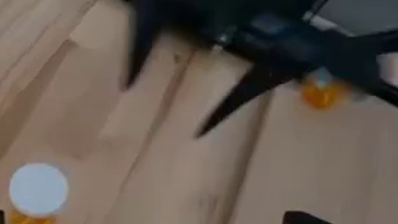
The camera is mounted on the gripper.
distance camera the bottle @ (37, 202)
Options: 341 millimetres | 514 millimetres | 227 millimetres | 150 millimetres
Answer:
341 millimetres
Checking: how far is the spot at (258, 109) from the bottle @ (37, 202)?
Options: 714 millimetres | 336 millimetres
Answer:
336 millimetres
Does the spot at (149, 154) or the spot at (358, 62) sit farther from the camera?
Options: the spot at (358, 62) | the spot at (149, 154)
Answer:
the spot at (149, 154)
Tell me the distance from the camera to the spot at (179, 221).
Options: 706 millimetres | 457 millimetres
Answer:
457 millimetres
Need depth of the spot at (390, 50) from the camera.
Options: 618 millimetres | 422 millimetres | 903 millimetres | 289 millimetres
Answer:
618 millimetres
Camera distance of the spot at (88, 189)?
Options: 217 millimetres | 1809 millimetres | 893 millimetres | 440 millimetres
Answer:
440 millimetres
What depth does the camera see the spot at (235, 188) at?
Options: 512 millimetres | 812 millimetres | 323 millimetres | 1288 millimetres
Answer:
512 millimetres
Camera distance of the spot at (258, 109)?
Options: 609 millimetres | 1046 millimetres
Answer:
609 millimetres
